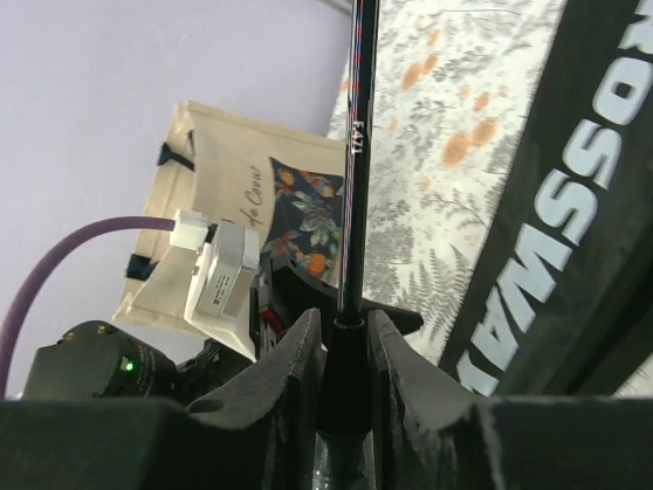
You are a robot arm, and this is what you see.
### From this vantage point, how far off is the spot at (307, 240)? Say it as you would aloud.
Sixty centimetres.

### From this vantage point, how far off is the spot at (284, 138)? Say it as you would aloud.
Sixty-three centimetres.

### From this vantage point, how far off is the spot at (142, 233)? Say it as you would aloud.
Seventy centimetres.

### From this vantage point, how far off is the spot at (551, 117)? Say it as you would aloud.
Thirty-seven centimetres.

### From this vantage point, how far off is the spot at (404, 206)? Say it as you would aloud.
Fifty-five centimetres.

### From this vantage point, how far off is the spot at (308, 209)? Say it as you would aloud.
Sixty centimetres.

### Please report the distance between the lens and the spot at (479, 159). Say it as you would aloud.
Forty-five centimetres.

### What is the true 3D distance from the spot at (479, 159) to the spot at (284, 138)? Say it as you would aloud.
Twenty-eight centimetres.

